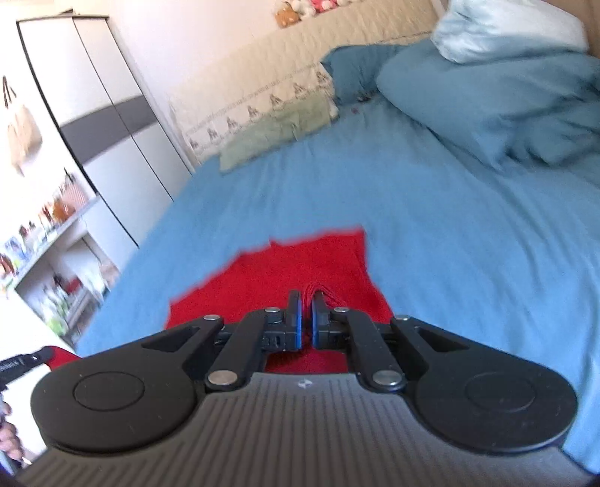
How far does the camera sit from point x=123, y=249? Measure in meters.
1.14 m
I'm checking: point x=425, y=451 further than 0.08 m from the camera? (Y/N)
N
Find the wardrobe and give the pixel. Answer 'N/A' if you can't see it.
x=105, y=132
